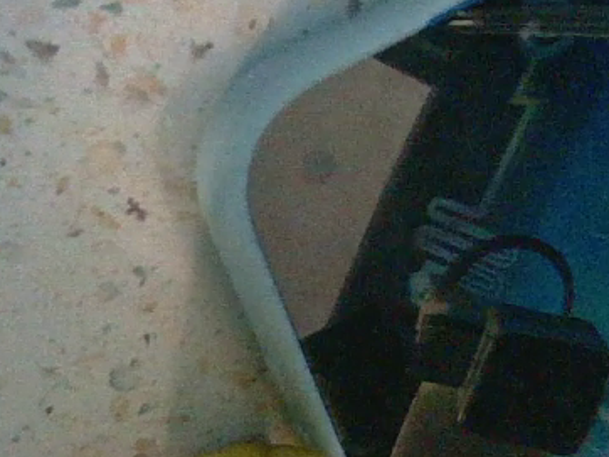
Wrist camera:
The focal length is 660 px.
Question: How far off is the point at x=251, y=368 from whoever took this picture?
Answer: 8.7 centimeters.

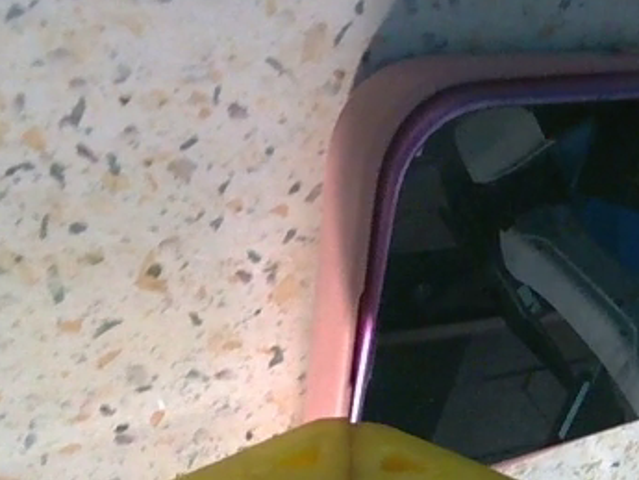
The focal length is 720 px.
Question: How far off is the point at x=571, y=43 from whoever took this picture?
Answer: 11.2 centimeters.

